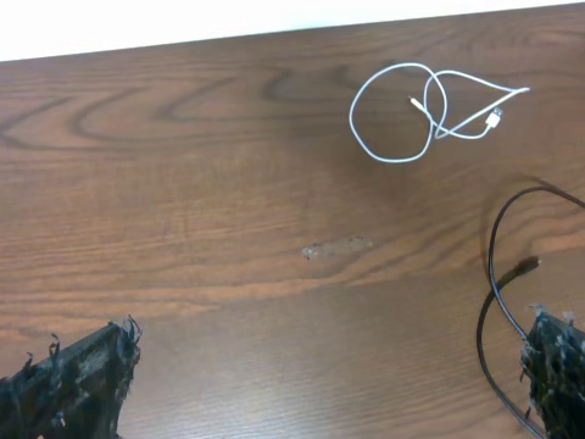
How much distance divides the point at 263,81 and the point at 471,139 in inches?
10.93

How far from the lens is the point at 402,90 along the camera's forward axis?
511 millimetres

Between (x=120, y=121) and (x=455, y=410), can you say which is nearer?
(x=455, y=410)

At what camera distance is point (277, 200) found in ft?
1.545

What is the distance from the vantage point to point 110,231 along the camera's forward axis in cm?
46.3

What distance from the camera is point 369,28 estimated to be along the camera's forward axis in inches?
21.22

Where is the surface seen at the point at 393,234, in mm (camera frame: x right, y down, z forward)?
(118, 18, 458)

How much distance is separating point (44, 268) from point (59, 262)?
1.6 cm

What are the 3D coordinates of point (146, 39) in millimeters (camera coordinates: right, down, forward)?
(-189, -234, 524)

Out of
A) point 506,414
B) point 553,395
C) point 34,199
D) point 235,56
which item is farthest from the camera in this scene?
point 235,56

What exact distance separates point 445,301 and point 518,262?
0.335ft

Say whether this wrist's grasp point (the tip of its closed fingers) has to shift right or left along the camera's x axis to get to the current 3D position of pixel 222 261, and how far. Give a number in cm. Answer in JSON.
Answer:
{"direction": "left", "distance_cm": 8.4}

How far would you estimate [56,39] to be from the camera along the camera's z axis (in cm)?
50.7

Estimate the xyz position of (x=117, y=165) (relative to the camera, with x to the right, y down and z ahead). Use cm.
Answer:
(-20.8, -6.5, 48.6)

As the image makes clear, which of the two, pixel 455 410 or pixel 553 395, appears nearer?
pixel 553 395

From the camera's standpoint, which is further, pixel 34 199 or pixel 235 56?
pixel 235 56

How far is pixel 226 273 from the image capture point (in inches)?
17.62

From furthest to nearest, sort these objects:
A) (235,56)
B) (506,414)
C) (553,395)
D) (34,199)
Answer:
(235,56) → (34,199) → (506,414) → (553,395)

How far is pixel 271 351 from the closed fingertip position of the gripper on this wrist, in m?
0.347

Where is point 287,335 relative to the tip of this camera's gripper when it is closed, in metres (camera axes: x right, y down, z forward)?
(-0.011, 0.091, 0.333)

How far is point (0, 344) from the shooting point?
1.410 feet

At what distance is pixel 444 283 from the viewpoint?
1.448ft

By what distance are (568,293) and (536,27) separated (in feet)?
1.237

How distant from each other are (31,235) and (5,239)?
28 mm

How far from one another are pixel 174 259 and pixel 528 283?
406 millimetres

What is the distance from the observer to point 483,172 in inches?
18.83

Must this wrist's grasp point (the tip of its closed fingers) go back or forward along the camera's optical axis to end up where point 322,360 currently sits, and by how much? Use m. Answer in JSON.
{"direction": "forward", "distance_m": 0.326}
